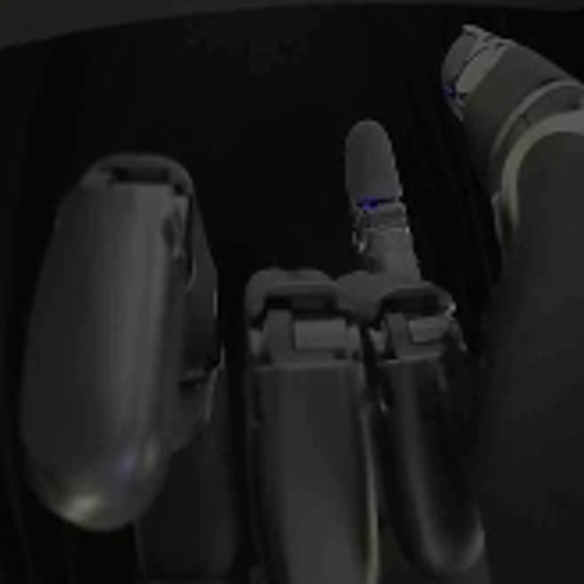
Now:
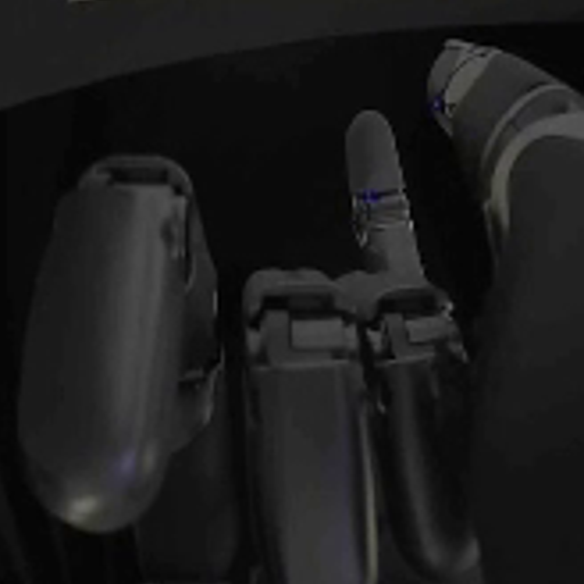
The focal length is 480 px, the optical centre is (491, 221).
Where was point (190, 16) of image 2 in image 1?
out of view
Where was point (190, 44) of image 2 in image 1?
[157, 1]
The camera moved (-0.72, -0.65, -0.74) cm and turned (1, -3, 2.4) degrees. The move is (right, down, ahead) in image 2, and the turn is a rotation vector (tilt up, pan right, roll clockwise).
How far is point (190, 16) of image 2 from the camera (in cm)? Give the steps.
Match in image 1: out of view, so can't triangulate
Estimated depth ≈ 25.9 cm
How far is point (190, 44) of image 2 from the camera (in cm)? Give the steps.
Match in image 1: (157, 1)
Lens distortion: too large to triangulate
Estimated depth ≈ 29.2 cm
